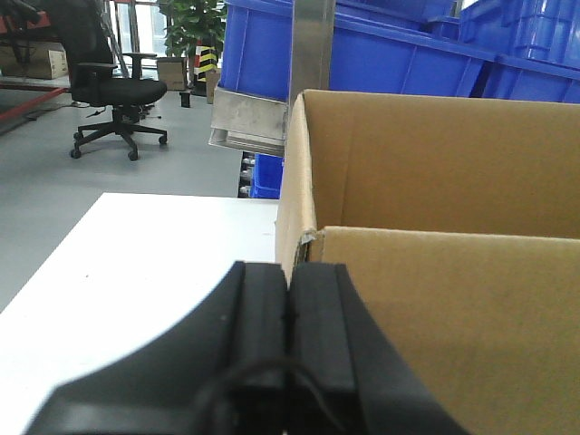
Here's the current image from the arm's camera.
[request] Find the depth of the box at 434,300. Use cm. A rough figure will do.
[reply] 18cm.
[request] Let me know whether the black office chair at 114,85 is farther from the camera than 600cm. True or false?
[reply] False.
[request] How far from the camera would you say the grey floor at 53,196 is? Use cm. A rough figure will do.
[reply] 244cm.
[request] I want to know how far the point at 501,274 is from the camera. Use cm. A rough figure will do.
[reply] 18cm.
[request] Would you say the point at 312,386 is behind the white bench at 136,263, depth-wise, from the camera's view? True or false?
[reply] False.
